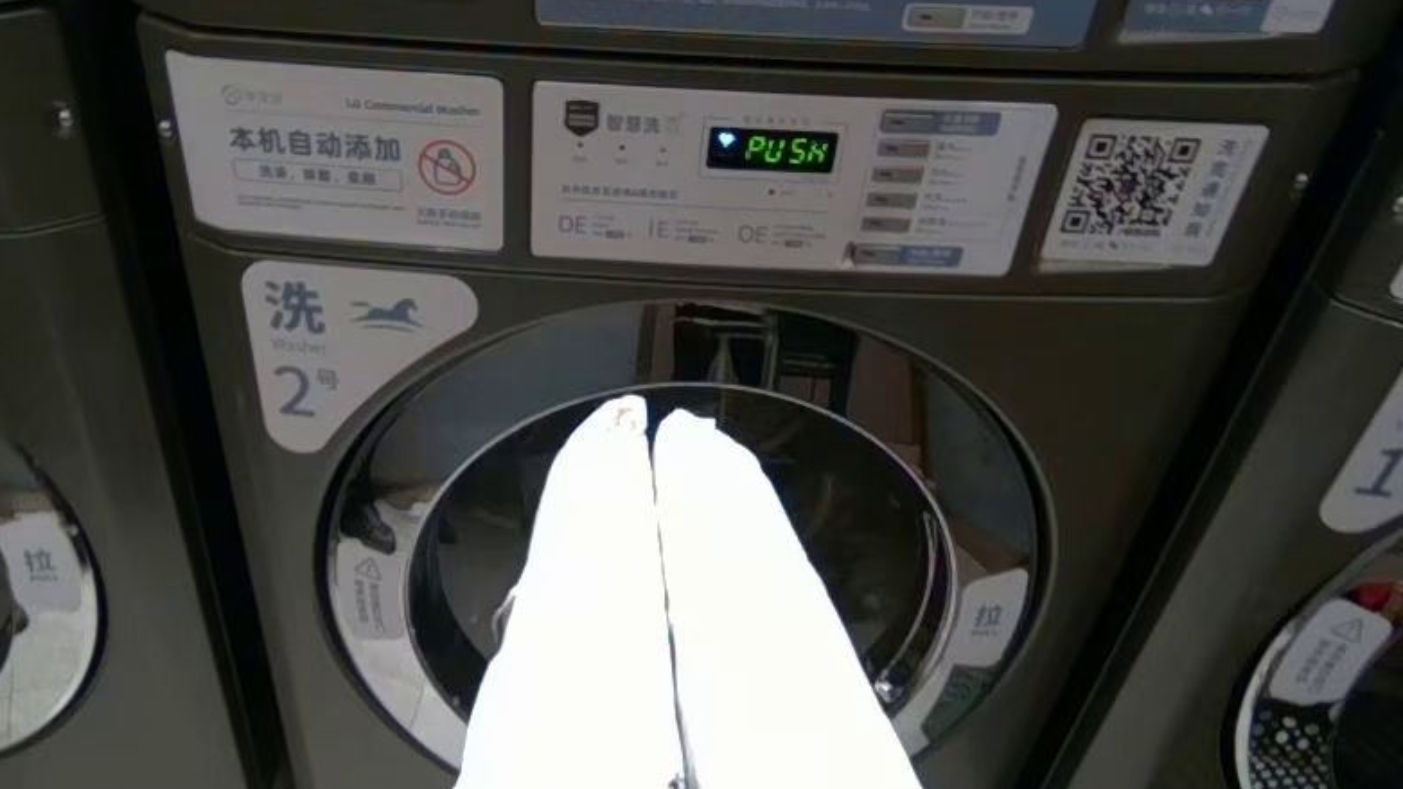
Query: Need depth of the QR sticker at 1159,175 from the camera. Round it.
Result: Somewhere near 26 in.
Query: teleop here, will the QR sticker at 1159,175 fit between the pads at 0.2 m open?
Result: yep
